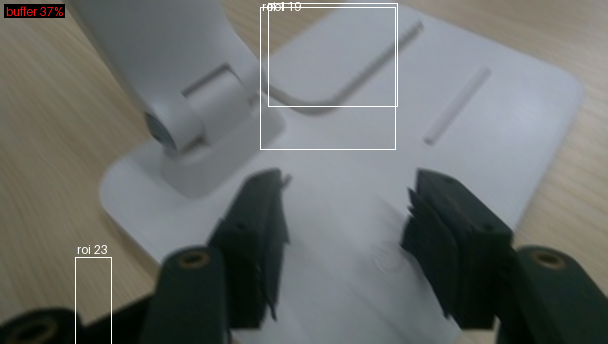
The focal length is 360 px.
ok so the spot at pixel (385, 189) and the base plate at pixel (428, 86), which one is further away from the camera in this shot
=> the base plate at pixel (428, 86)
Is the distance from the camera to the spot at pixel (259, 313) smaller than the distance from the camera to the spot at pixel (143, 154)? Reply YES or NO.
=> YES
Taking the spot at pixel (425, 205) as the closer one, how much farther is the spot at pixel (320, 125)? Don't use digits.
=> five centimetres
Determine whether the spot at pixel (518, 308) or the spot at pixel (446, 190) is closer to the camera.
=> the spot at pixel (518, 308)
